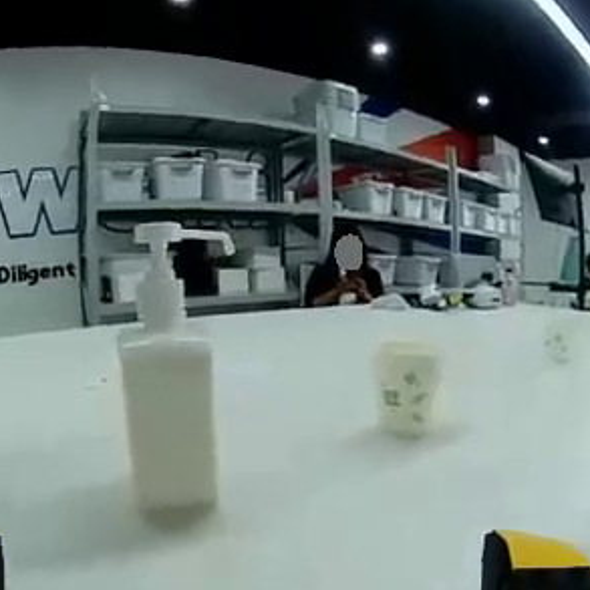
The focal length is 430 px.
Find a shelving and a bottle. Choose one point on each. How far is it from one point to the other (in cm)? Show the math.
Shelving: at (240, 208), depth: about 259.5 cm
Bottle: at (170, 423), depth: about 26.2 cm
Gap across the image: about 97.0 cm
Depth gap = 259.5 - 26.2 = 233.3 cm
Total distance = sqrt(gap across the image^2 + depth gap^2) = sqrt(97.0^2 + 233.3^2) = 252.7 cm
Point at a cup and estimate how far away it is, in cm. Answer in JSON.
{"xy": [405, 387], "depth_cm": 37.3}
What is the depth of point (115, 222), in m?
2.937
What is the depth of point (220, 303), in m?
2.920
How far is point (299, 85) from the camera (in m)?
3.367
